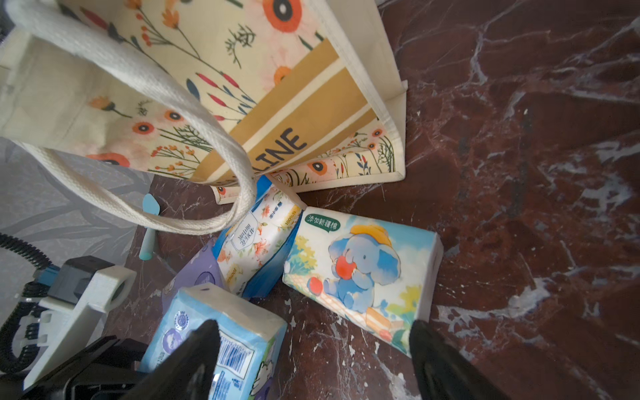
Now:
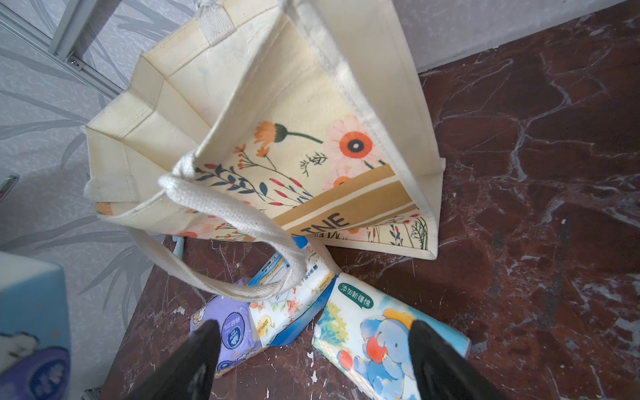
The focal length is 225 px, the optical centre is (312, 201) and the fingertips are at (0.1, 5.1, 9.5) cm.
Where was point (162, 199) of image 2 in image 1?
[36, 56]
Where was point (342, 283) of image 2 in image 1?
[308, 214]
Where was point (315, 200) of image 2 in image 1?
[260, 109]
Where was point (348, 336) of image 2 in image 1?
[316, 262]
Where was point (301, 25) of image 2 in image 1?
out of view
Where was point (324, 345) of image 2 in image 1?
[294, 278]
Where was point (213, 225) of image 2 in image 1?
[146, 148]
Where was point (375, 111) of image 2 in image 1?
out of view
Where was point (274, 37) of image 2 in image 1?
out of view
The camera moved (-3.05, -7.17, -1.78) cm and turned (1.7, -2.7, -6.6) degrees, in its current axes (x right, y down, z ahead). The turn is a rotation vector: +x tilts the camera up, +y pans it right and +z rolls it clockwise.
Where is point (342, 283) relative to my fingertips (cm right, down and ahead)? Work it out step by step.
In image 1: (308, 214)
Lens distortion: small, but non-square pixels can throw off triangulation
Estimated depth ≈ 27.8 cm
Right of the camera ≈ 3.7 cm
Down from the camera ≈ 9.4 cm
From the fingertips = (right, down, depth) - fingertips = (3.7, 9.4, 27.8) - (0.1, 5.1, 9.5) = (3.6, 4.3, 18.3) cm
Is that point where the fingertips would close? no
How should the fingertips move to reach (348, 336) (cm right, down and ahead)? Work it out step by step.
In image 1: (316, 262)
Lens distortion: small, but non-square pixels can throw off triangulation
Estimated depth ≈ 24.7 cm
Right of the camera ≈ 3.9 cm
Down from the camera ≈ 13.9 cm
From the fingertips = (right, down, depth) - fingertips = (3.9, 13.9, 24.7) - (0.1, 5.1, 9.5) = (3.8, 8.8, 15.2) cm
Is that point where the fingertips would close? no
